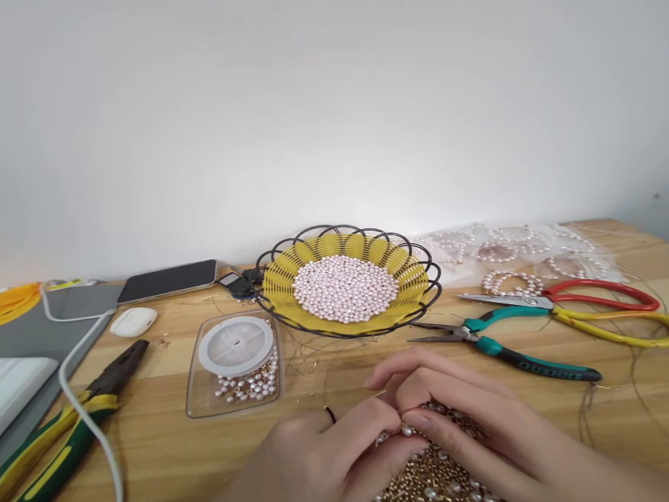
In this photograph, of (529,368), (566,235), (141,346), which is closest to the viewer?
(529,368)

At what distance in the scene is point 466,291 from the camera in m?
0.321

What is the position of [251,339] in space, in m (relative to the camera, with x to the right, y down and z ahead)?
(-0.095, 0.135, 0.262)

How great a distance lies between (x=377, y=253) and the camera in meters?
0.350

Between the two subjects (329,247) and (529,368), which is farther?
(329,247)

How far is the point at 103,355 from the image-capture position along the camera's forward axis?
0.276 meters

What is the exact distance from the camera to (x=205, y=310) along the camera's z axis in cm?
31.9

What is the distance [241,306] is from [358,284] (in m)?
0.164

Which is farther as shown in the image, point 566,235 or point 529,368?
point 566,235

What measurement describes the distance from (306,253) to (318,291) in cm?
8.5

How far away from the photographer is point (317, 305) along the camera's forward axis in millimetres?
287

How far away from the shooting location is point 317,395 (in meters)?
0.223

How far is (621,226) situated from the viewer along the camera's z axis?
41.8cm

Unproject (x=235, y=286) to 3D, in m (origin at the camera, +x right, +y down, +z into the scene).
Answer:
(-0.144, 0.069, 0.334)

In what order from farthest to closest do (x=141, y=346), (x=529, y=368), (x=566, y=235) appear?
(x=566, y=235) > (x=141, y=346) > (x=529, y=368)

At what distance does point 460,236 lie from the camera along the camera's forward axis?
0.392 m

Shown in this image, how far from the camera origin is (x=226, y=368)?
234 mm

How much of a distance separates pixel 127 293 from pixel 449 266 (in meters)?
0.499

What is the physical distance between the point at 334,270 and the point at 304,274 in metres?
0.045

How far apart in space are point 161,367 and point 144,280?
0.626ft

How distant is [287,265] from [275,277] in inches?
1.31

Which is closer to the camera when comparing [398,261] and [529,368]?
[529,368]

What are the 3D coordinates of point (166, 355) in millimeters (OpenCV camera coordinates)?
(-204, 169, 268)
